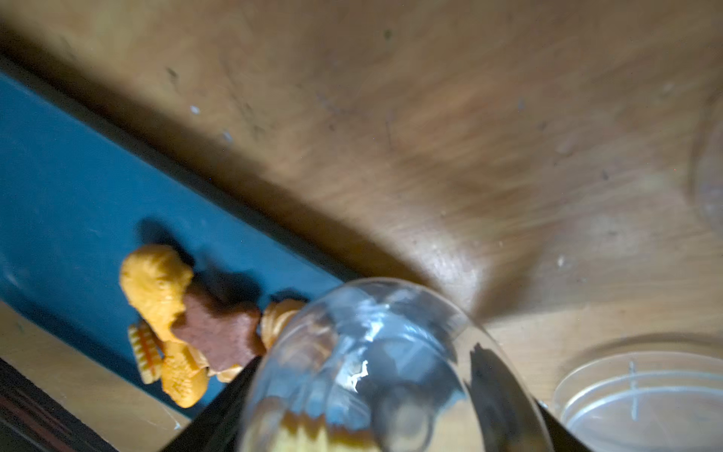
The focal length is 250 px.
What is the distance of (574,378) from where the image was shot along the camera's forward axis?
3.95 inches

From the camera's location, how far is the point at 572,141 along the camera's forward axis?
6.6 cm

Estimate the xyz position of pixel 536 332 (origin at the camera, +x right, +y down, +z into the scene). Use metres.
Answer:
(0.064, 0.038, 0.096)

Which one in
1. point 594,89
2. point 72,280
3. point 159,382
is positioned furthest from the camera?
point 159,382

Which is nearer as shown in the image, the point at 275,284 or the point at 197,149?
the point at 197,149

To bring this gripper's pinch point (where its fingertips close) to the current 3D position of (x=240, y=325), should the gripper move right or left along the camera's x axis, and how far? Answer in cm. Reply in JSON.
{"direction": "left", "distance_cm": 5.8}

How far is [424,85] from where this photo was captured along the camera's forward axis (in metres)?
0.07

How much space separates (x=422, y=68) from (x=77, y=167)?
6.49 inches

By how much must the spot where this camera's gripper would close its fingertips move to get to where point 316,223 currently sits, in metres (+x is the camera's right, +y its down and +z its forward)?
(-0.020, -0.051, 0.005)

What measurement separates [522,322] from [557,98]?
72 millimetres

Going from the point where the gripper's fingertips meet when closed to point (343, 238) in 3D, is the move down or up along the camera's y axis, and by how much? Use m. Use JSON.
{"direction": "up", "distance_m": 0.045}

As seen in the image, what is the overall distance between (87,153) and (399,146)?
0.14 meters

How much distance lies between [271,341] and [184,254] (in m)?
0.06

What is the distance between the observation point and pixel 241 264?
121 mm

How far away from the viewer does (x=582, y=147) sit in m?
0.07

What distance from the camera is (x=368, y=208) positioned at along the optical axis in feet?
0.30

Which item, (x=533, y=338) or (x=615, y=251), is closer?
(x=615, y=251)

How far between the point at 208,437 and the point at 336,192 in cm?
7.4

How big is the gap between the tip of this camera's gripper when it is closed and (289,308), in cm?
4.4

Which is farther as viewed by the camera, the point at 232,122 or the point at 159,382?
the point at 159,382

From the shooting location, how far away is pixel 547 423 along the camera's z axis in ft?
0.21

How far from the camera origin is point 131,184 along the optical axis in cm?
11.7

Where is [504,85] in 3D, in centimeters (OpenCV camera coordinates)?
(3.5, -3.3, 6.4)

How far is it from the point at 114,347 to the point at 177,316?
0.503 feet

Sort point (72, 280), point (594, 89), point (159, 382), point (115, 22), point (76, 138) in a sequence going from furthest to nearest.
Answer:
point (159, 382)
point (72, 280)
point (76, 138)
point (115, 22)
point (594, 89)

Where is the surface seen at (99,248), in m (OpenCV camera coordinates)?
(-0.159, 0.014, 0.150)

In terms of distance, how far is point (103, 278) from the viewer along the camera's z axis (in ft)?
0.55
